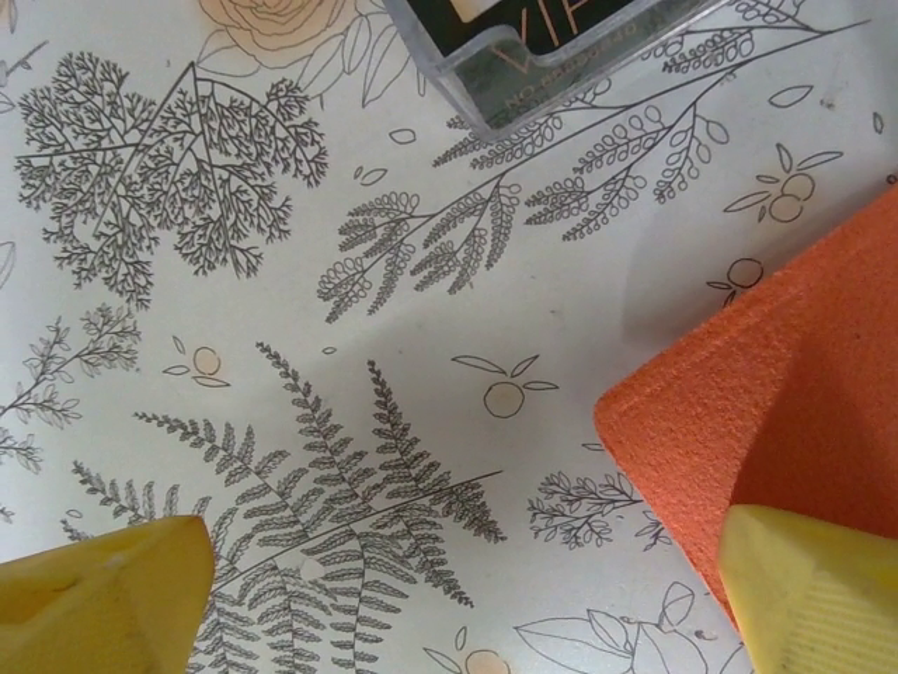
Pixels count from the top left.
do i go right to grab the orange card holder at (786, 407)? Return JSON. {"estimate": true}
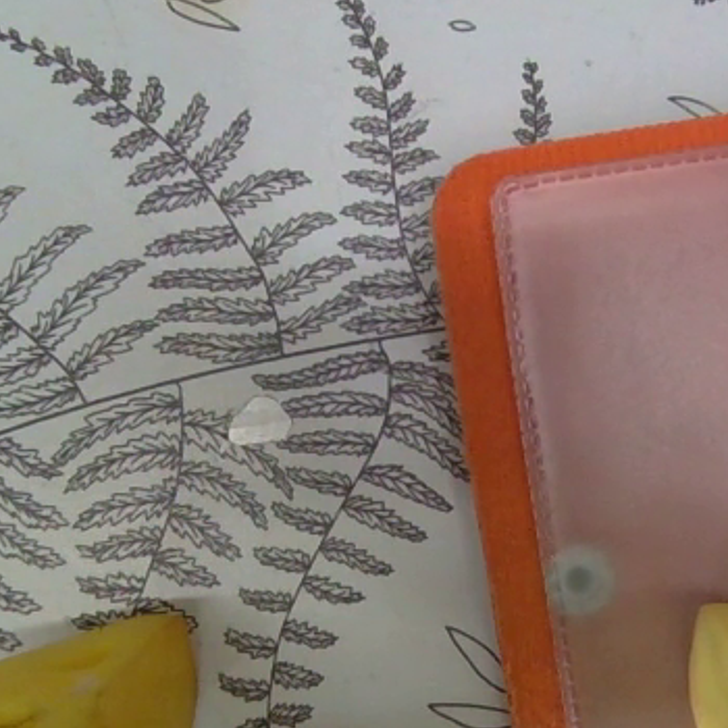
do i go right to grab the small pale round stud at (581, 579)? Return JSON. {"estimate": true}
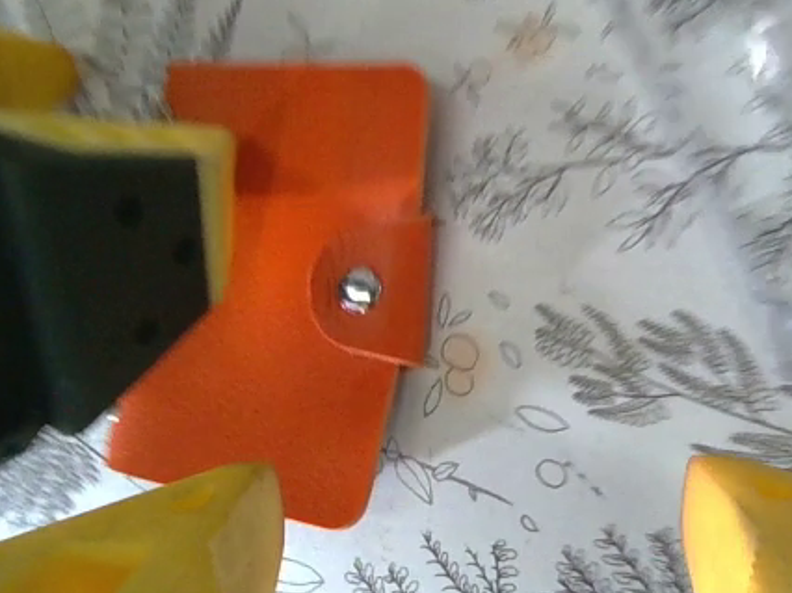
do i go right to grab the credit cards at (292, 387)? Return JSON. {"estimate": false}
